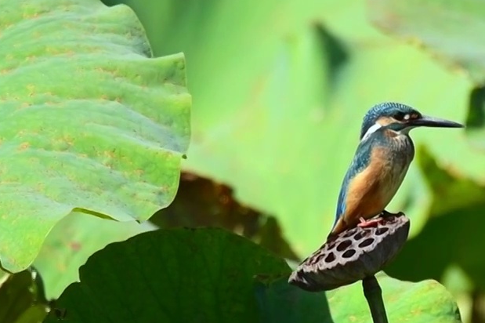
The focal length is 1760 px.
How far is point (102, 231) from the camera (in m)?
1.88
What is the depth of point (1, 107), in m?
1.63
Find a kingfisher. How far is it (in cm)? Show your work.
Pixel: (379, 164)
Endpoints: (329, 238), (410, 107)
Apparent size = √((410 − 329)² + (238 − 107)²) = 154 px
Actual size ≈ 12.3 cm
Depth = focal length × actual size ÷ apparent size = 1760 × 12.3 ÷ 154 = 140.6 cm
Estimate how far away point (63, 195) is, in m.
1.51
